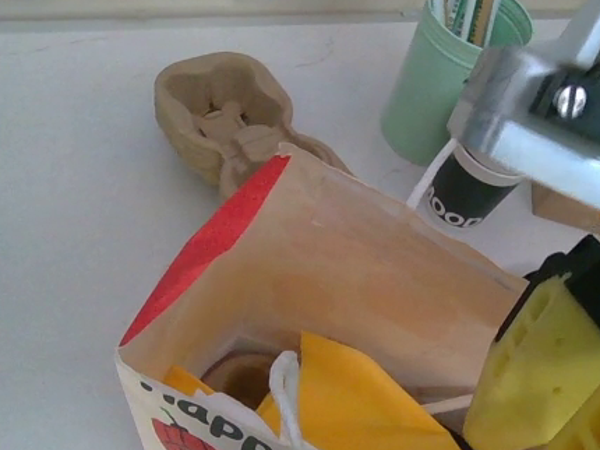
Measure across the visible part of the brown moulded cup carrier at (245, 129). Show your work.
Real span ≈ 10.8 cm
Edges: (195, 171), (288, 95)
Span in pixels = √((288 - 195)² + (171 - 95)²) = 120 px
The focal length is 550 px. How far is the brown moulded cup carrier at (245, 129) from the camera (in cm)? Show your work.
Depth = focal length · real span / span in pixels = 550 · 10.8 / 120 = 49.5 cm
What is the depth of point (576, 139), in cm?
11.7
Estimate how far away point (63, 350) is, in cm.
41.9
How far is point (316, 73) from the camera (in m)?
0.630
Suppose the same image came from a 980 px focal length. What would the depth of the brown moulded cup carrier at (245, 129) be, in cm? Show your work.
Depth = focal length · real span / span in pixels = 980 · 10.8 / 120 = 88.2 cm
